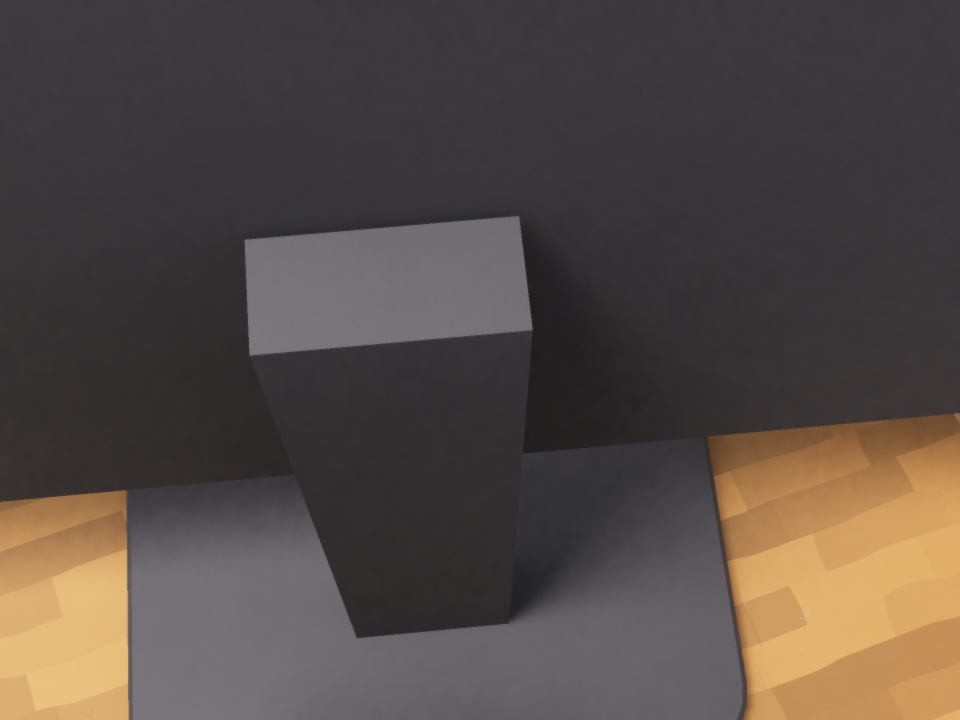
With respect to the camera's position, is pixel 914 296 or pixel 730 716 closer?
pixel 914 296

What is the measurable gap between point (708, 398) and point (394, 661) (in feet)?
0.592

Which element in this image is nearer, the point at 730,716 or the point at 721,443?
the point at 730,716

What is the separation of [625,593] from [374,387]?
0.258 meters

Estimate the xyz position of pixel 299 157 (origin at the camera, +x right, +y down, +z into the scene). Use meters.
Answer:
(-0.033, -0.037, 0.275)

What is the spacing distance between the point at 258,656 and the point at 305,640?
0.018m

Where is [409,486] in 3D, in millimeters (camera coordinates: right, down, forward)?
(-18, 32, 378)

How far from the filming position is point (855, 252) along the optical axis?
33.7cm

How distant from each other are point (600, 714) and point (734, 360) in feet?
0.616

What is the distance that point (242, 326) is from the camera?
34.2 centimetres

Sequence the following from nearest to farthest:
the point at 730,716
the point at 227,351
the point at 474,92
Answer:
the point at 474,92, the point at 227,351, the point at 730,716

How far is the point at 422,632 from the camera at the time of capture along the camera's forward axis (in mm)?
541

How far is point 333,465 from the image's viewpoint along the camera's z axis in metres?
0.357

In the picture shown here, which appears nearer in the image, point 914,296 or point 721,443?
point 914,296

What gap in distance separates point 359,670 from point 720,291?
246 mm

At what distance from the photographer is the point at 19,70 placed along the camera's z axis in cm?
24.1

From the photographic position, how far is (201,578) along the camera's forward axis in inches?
21.61

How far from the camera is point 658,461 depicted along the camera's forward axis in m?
0.565

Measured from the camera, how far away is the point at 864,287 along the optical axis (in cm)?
35.6

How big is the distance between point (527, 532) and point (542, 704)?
6.3 cm

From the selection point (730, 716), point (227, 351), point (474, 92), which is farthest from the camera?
point (730, 716)

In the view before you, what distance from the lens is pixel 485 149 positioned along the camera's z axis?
279mm

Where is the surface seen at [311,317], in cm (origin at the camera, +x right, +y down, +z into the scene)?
(-3.3, -0.8, 29.3)
